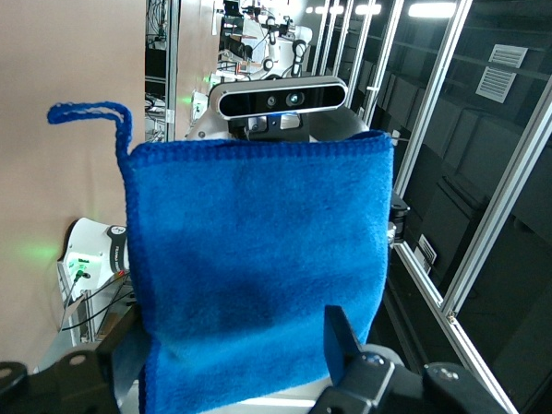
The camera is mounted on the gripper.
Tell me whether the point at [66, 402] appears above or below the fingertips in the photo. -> below
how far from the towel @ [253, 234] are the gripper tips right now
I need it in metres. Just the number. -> 0.059
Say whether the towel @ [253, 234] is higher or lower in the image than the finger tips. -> higher
